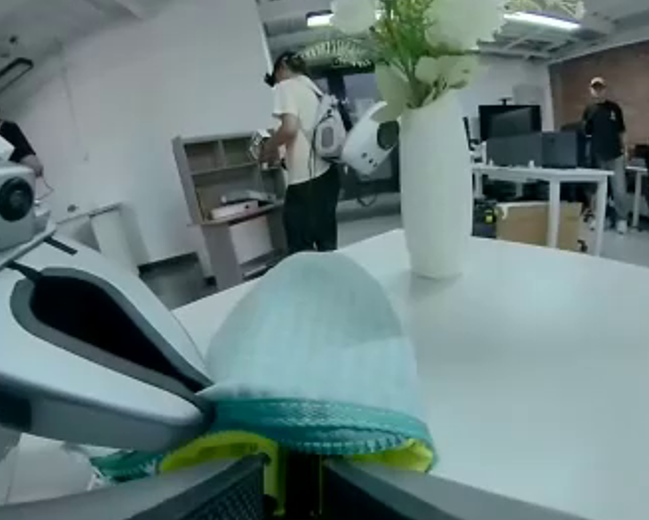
- farther of the surface at (463, 124) and the surface at (278, 229): The surface at (278, 229)
- lens-to-surface at (566, 262) distance: 0.3 m
- distance camera to the surface at (241, 201): 2.2 m
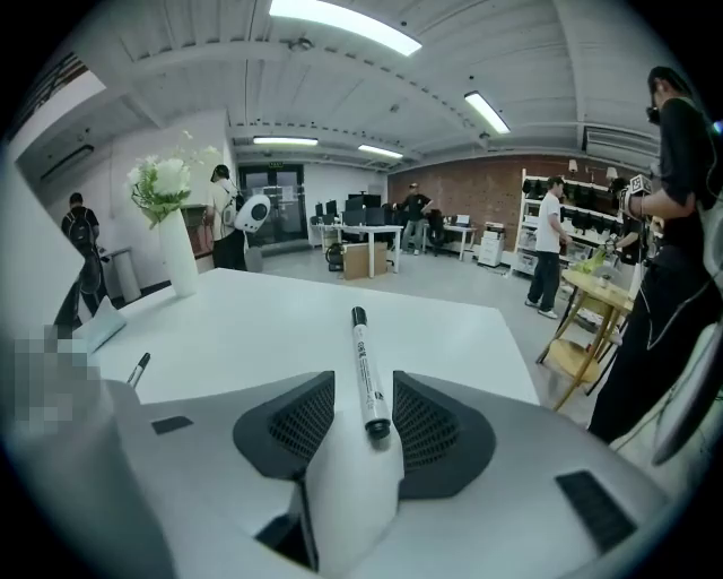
- farther of the surface at (476, 319) and the surface at (211, 205): The surface at (211, 205)
- lens-to-surface at (409, 205) distance: 3.8 m
- distance camera to the surface at (250, 147): 2.6 m
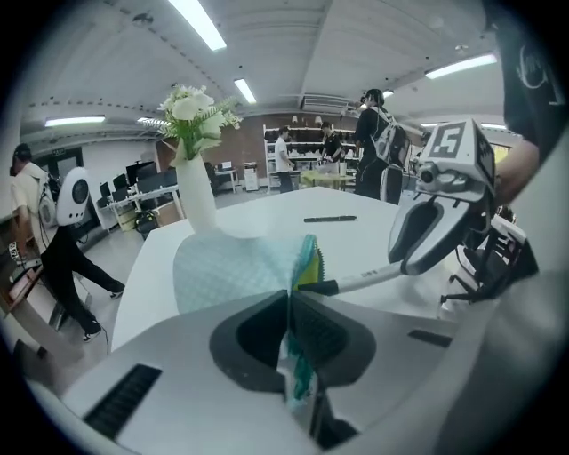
- farther of the surface at (332, 179) and the surface at (206, 151): The surface at (206, 151)
- lens-to-surface at (287, 116) distance: 3.6 m
- distance camera to the surface at (302, 192): 0.6 m
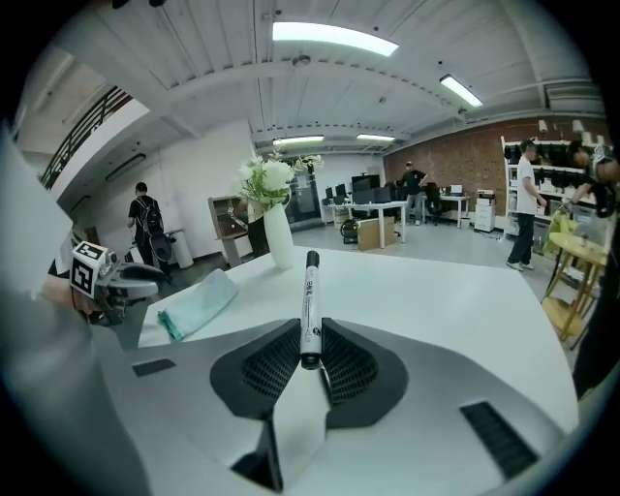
- farther of the surface at (337, 129) and the surface at (382, 288): The surface at (337, 129)
- lens-to-surface at (330, 213) distance: 5.5 m
- distance camera to the surface at (384, 197): 2.3 m
